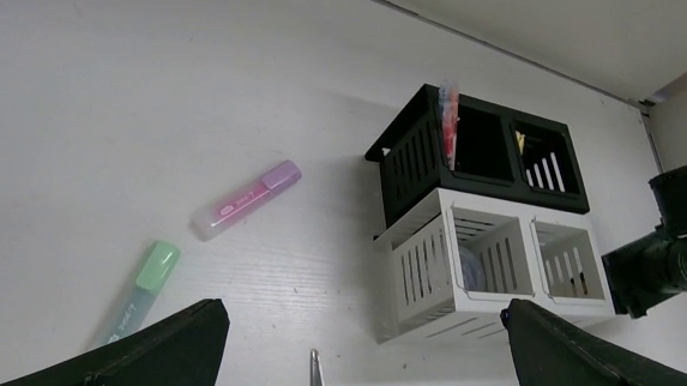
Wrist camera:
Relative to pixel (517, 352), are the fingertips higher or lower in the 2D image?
The fingertips are higher in the 2D image.
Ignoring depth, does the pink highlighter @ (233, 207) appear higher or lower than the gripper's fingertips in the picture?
In the picture, the pink highlighter @ (233, 207) appears higher than the gripper's fingertips.
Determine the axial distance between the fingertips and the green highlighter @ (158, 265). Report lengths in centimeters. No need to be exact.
Still 15 cm.
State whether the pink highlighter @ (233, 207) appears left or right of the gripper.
Confirmed: left.
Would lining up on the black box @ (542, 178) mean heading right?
Yep.
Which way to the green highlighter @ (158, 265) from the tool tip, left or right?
Looks like left.
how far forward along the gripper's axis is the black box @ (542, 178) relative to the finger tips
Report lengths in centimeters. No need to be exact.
Approximately 32 cm.
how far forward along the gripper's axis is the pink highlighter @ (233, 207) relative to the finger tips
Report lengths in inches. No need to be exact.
9 in forward.
